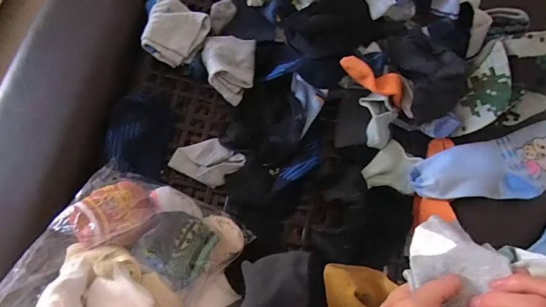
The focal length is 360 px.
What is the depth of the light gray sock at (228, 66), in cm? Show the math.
Edge pixels: (233, 35), (233, 106)
True size: about 10.9 cm
Size in pixels = 106 - 35 = 71 px
Depth = focal length * true size / size in pixels = 360 * 10.9 / 71 = 55.3 cm
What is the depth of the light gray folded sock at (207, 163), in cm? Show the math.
Edge pixels: (168, 165), (245, 158)
True size: about 11.5 cm
Size in pixels = sqrt((245 - 168)^2 + (165 - 158)^2) = 77 px
Depth = focal length * true size / size in pixels = 360 * 11.5 / 77 = 53.8 cm
